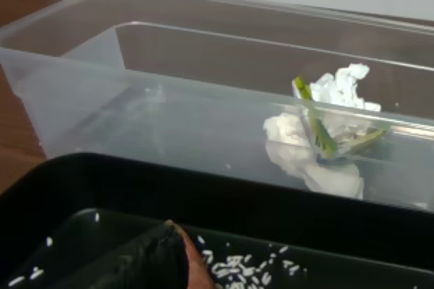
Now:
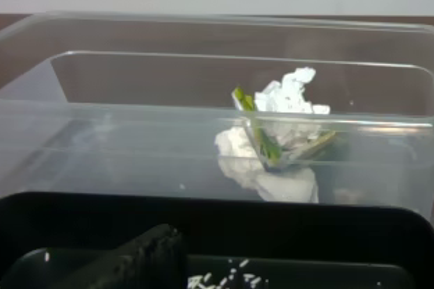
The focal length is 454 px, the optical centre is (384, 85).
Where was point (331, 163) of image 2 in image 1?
[378, 161]
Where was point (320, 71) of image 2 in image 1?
[373, 69]
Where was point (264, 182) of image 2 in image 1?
[313, 172]
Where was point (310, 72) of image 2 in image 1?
[364, 69]
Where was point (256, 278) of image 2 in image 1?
[295, 266]
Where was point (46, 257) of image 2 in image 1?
[96, 218]
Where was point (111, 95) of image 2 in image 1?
[165, 68]
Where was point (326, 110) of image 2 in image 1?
[377, 108]
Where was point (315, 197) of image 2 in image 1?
[360, 194]
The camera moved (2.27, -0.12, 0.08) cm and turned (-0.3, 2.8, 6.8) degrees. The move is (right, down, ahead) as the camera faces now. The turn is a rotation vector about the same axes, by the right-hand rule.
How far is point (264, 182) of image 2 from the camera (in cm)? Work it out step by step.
Match in image 1: (313, 172)
Lens distortion: small
Corrected for the turn = (313, 172) rotated by (0.3, -2.8, -6.8) degrees = (301, 179)
Disparity in x = 301 − 264 = 37 px
Pixels from centre = 301 − 384 = -83 px
Depth = (focal length × move right − pixels from centre × move ahead) ÷ disparity = (454 × 2.27 − (-83) × 0.08) ÷ 37 = (1030.58 − (-6.64)) ÷ 37 = 1037.22 ÷ 37 = 28.0 cm
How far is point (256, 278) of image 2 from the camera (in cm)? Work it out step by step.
Match in image 1: (295, 266)
Lens distortion: small
Corrected for the turn = (295, 266) rotated by (0.3, -2.8, -6.8) degrees = (294, 276)
Disparity in x = 294 − 256 = 38 px
Pixels from centre = 294 − 384 = -90 px
Depth = (focal length × move right − pixels from centre × move ahead) ÷ disparity = (454 × 2.27 − (-90) × 0.08) ÷ 38 = (1030.58 − (-7.2)) ÷ 38 = 1037.78 ÷ 38 = 27.3 cm
